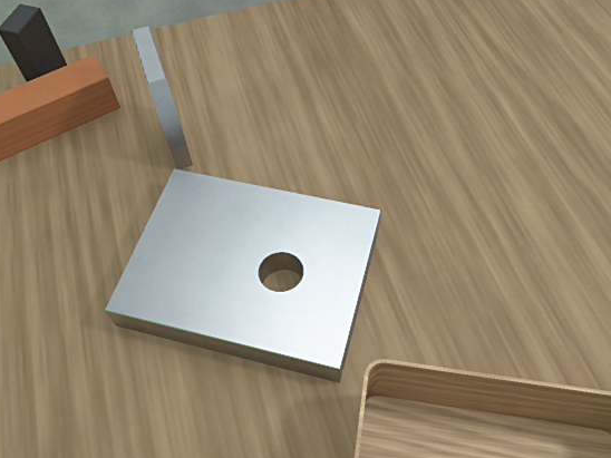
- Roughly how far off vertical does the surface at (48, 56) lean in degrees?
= 0
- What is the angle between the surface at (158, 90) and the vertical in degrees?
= 0
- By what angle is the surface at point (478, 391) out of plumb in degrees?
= 0
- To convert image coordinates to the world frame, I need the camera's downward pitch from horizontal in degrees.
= 57
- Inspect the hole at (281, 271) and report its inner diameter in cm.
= 3
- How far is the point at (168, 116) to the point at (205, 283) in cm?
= 11
